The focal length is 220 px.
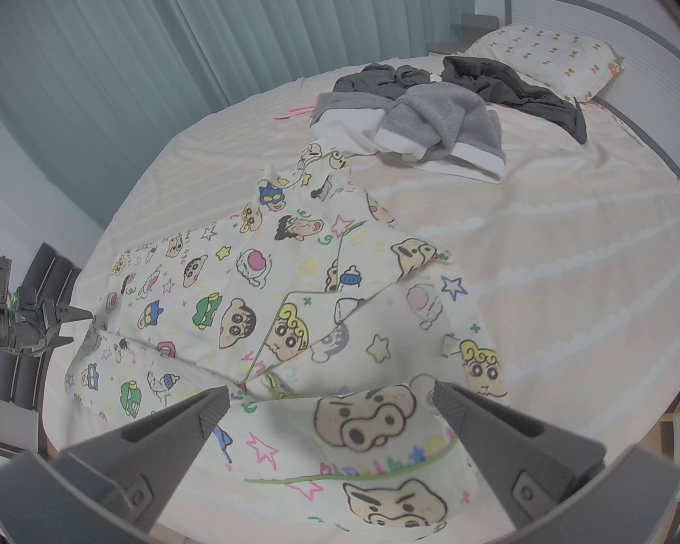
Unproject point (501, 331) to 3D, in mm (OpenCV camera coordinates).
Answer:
(135, 48, 155)

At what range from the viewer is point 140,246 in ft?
1.100

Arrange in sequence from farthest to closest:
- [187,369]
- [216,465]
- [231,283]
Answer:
[231,283] > [187,369] > [216,465]

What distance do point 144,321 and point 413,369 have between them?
1.133 feet

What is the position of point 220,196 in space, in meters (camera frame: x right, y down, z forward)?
(-0.219, -0.141, 0.360)

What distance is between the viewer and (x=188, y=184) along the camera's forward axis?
0.440 m

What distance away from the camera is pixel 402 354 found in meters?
0.153

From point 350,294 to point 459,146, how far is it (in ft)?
0.818

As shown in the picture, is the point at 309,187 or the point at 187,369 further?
the point at 309,187

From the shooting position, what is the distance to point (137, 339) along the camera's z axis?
8.74 inches

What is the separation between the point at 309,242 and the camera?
9.38 inches

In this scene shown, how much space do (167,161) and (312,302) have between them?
3.013ft

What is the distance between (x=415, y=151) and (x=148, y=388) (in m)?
0.425

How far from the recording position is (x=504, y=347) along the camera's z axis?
0.486 ft

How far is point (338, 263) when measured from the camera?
196 mm

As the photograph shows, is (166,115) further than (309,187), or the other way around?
(166,115)

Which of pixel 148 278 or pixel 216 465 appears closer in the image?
pixel 216 465

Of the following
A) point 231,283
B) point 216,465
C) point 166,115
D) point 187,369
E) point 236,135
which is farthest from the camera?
point 166,115

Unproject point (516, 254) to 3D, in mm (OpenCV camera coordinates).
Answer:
(178, -19, 188)

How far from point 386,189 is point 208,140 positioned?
2.325ft

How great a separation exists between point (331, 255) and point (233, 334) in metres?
0.126

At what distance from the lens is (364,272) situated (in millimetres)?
185

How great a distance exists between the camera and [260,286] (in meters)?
0.219
